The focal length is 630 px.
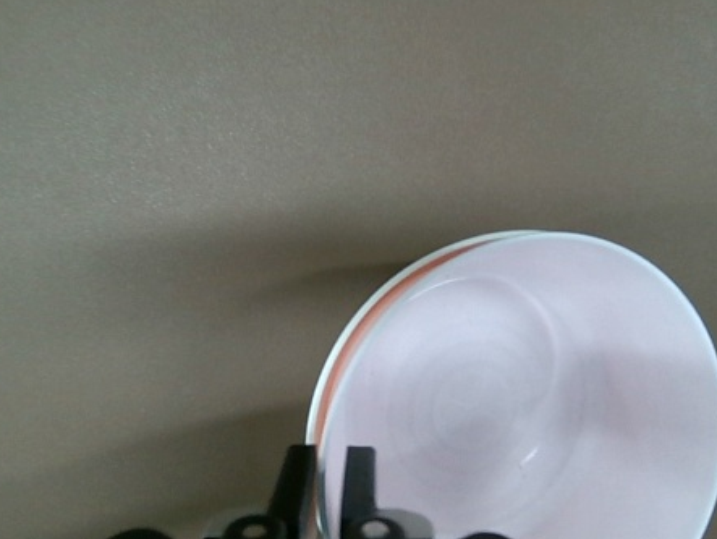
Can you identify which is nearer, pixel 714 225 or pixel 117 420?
pixel 117 420

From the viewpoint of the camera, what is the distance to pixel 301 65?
196 mm

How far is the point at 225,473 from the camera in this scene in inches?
8.31

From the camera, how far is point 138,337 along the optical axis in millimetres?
200

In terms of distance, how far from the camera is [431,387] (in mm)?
210

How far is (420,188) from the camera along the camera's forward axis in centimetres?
20.6

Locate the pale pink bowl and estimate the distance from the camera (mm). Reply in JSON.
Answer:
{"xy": [526, 402], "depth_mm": 214}

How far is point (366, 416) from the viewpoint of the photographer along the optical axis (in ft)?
0.673

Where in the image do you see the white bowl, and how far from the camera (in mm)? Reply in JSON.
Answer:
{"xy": [337, 368], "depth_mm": 174}

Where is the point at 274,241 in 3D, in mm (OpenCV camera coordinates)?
(-27, -9, 202)

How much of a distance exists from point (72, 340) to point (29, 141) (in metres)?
0.062

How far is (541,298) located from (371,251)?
0.188 feet

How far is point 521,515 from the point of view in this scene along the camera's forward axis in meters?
0.207

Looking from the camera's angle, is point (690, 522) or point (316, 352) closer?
point (690, 522)

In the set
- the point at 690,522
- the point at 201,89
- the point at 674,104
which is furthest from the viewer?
the point at 674,104

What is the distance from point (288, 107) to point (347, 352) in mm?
80

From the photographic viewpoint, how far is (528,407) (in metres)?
0.214

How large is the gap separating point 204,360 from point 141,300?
28 millimetres

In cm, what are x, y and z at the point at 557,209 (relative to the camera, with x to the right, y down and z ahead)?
(6.9, -2.1, 21.5)
